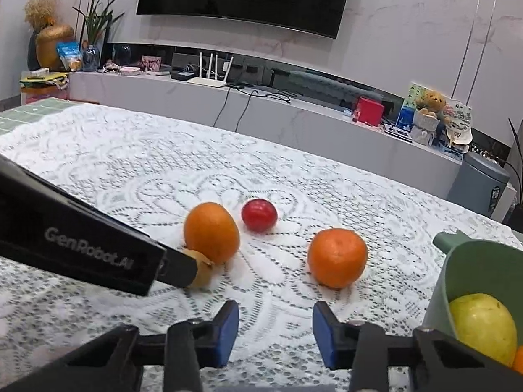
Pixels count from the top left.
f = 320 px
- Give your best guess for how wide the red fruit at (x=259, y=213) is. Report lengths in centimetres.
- 3.0 centimeters
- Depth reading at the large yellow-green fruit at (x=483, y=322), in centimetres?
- 15.3 centimeters
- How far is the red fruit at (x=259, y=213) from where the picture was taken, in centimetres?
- 27.4 centimeters
